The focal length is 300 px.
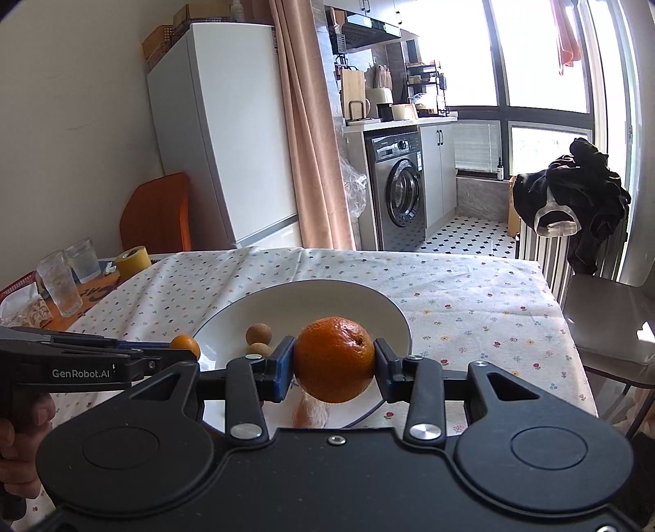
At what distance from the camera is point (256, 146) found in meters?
1.059

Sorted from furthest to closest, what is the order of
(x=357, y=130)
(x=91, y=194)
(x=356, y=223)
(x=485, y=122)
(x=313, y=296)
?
(x=485, y=122)
(x=356, y=223)
(x=357, y=130)
(x=91, y=194)
(x=313, y=296)

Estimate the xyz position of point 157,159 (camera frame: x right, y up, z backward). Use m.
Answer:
(-0.867, 0.533, -1.226)

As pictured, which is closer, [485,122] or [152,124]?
[152,124]

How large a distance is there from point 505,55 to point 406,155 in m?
1.372

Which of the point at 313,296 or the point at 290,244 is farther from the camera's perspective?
the point at 290,244

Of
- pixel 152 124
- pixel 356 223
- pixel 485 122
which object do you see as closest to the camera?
pixel 152 124

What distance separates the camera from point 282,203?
121.5cm

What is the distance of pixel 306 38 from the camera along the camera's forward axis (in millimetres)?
1009

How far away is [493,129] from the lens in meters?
2.169

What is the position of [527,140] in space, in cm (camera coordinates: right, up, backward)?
(160.0, 108.6, -202.0)

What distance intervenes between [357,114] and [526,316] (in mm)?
1613

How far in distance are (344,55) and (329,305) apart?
65.02 inches

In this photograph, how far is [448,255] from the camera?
435 millimetres

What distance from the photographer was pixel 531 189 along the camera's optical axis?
877 millimetres

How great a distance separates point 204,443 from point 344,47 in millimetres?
1828

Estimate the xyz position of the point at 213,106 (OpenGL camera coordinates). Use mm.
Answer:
(-423, 560, -878)

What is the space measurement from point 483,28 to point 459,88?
0.658 metres

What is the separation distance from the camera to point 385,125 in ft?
5.115

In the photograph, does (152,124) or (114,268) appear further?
(152,124)

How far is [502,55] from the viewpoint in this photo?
1.748m

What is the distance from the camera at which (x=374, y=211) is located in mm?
1699

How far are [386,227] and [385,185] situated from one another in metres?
0.255
